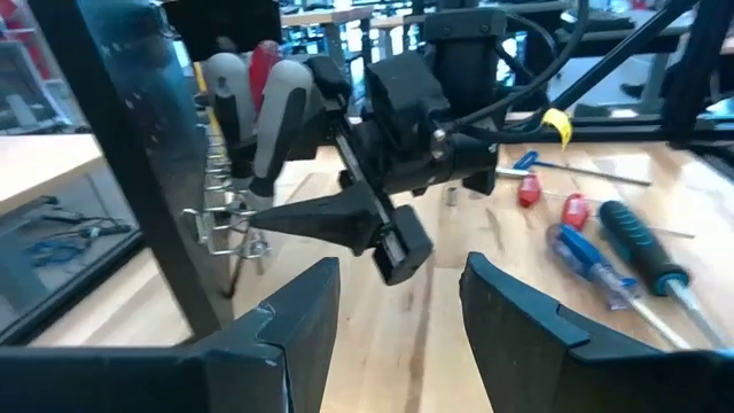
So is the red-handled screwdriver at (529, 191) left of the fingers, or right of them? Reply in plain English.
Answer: My answer: right.
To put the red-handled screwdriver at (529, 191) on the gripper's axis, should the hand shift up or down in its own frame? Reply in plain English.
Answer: Shift down.
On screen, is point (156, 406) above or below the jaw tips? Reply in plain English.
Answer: In the picture, point (156, 406) is below the jaw tips.
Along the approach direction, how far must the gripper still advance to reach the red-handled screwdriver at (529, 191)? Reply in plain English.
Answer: About 35.6 centimetres, forward only.
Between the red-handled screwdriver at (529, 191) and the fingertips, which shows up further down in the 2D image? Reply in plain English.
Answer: In the 2D image, the fingertips appear further down.
